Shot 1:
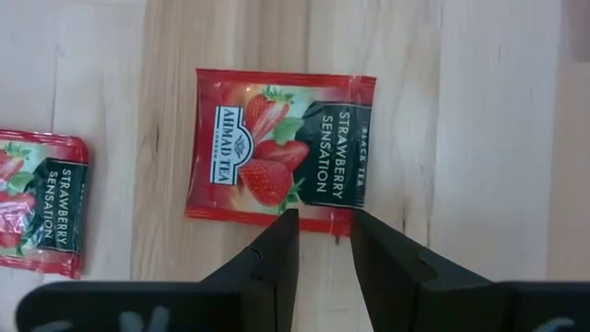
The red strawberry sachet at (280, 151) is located 3.5 cm from the end effector's fingertips.
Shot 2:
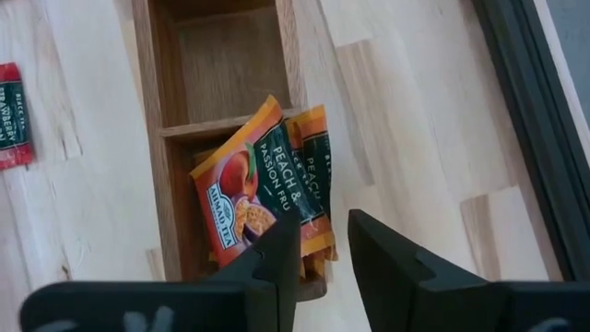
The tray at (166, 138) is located 8.8 cm from the end effector's fingertips.
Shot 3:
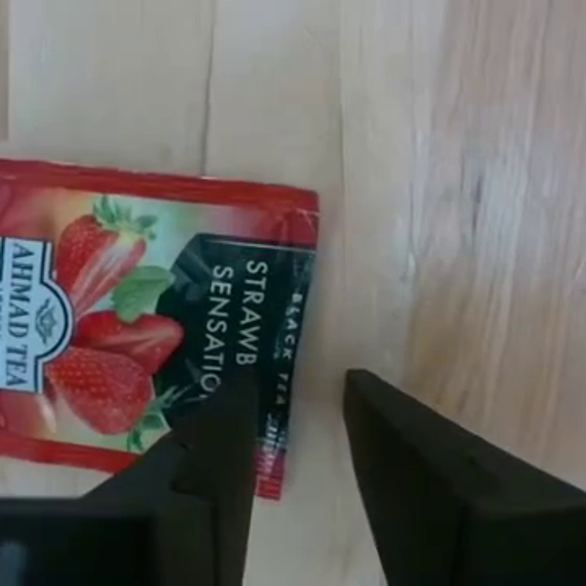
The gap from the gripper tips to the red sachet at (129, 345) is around 3.7 cm.
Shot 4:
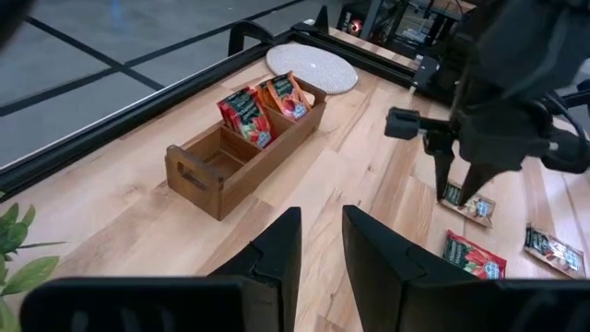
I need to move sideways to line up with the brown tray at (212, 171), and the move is 9.3 cm left.
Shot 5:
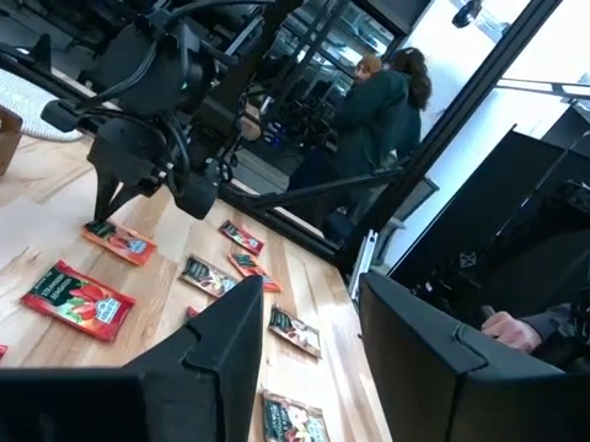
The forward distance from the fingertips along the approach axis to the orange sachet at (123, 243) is 30.9 cm.
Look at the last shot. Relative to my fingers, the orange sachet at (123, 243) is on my left.
